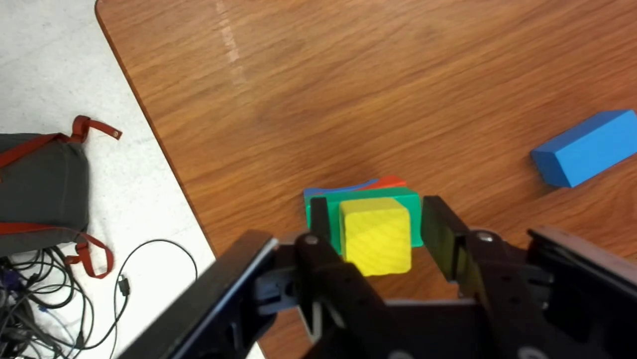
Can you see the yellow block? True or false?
true
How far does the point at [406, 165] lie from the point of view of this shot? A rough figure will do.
11 inches
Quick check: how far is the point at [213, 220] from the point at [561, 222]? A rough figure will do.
11 inches
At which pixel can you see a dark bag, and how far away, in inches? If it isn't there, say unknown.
[45, 184], 35 inches
